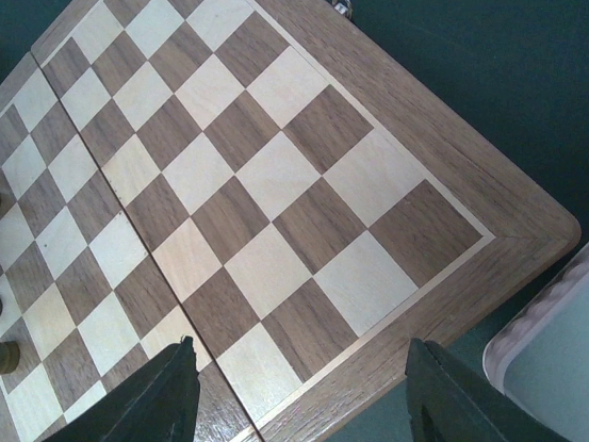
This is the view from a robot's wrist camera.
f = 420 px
Relative to the camera, point x=406, y=150 sits at a depth of 0.17 m.
In camera coordinates, point x=80, y=388 has a depth of 0.21 m.
Straight-line distance, point x=58, y=5 to point x=404, y=190: 0.30 m.
